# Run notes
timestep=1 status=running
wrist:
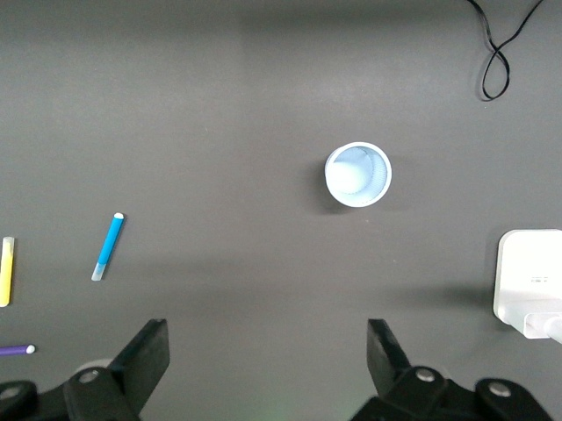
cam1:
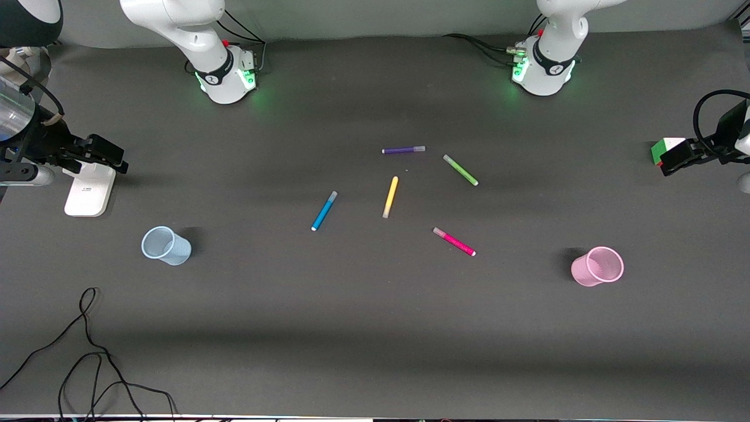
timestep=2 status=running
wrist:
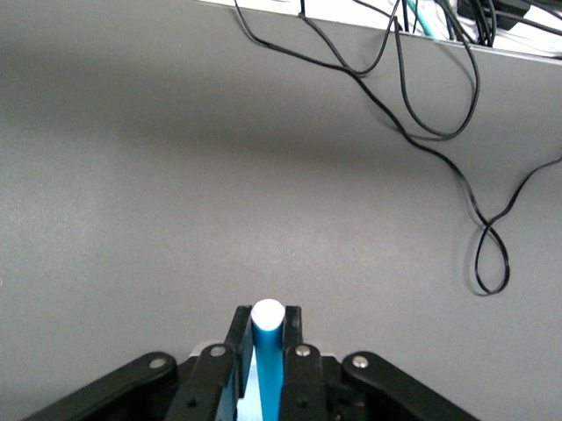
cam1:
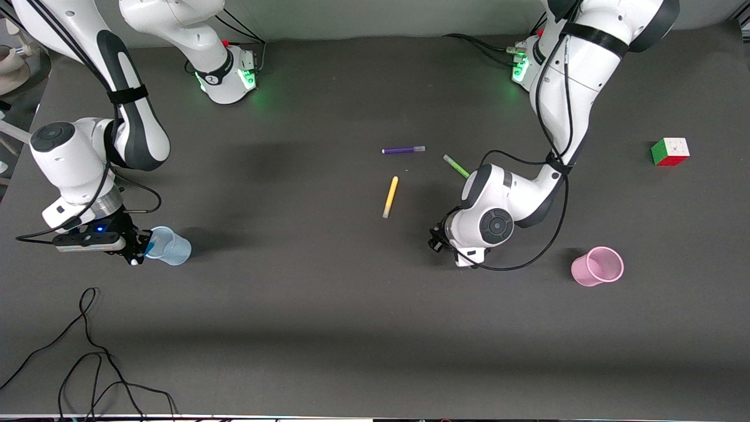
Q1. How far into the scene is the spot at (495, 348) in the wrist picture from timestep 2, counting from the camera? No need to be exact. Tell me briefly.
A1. Close to 0.33m.

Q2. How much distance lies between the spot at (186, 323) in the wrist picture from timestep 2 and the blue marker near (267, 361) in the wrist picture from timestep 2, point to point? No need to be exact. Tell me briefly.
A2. About 0.18m, straight-line.

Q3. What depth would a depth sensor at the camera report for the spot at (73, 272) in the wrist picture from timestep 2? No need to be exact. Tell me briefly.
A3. The depth is 0.30m.

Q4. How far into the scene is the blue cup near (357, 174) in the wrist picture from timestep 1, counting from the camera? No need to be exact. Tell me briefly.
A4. Roughly 0.55m.

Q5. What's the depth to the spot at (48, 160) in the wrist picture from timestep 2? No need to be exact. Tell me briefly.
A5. It's about 0.33m away.

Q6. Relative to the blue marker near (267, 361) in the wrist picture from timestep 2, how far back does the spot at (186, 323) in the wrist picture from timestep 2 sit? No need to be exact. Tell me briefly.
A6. Close to 0.16m.

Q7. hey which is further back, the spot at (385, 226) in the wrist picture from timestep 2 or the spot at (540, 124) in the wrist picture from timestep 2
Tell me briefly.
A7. The spot at (540, 124) in the wrist picture from timestep 2, it's more distant.

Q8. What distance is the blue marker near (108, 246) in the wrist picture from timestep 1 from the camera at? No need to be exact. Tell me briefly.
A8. About 0.59m.

